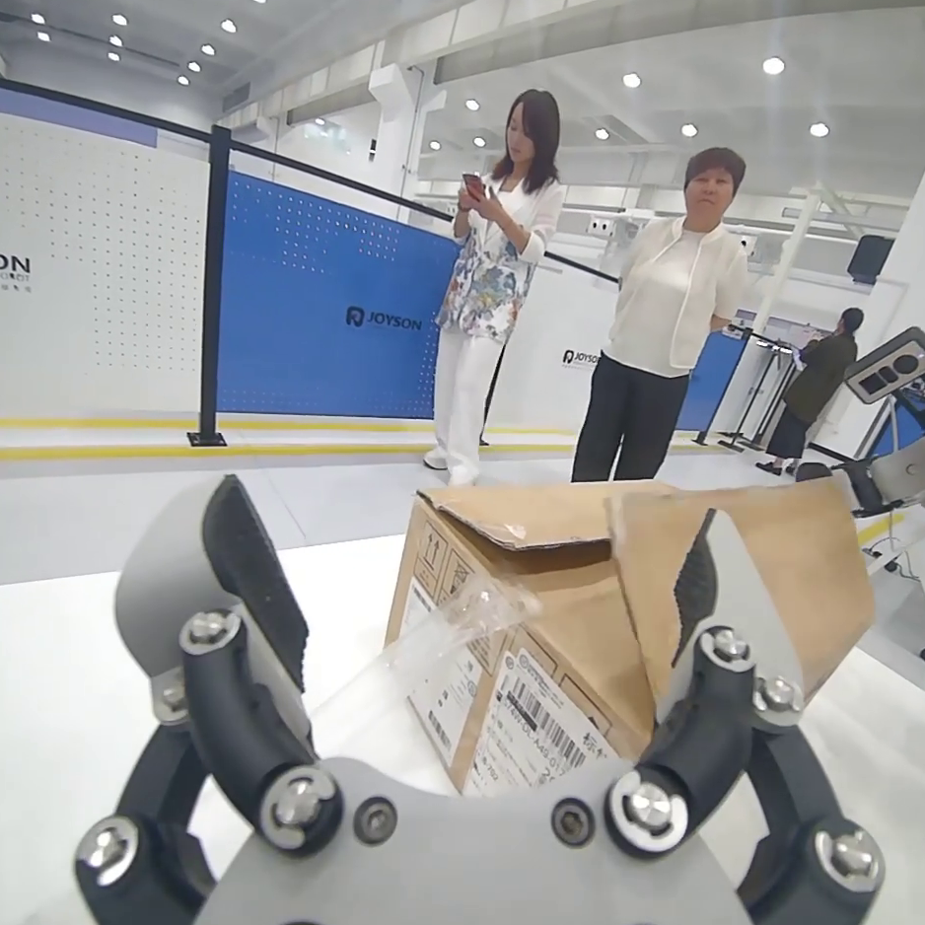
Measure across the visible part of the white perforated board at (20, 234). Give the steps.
True span ≈ 96.0 cm
Edges: (20, 118), (20, 413)
Span in the image = 413 - 118 = 295 px
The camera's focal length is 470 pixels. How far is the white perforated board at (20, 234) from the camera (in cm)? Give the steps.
Depth = focal length × true span / span in the image = 470 × 96.0 / 295 = 152.9 cm
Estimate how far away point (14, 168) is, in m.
1.315
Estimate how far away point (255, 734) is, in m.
0.067
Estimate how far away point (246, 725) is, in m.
0.068
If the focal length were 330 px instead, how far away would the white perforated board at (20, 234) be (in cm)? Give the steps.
Depth = focal length × true span / span in the image = 330 × 96.0 / 295 = 107.4 cm
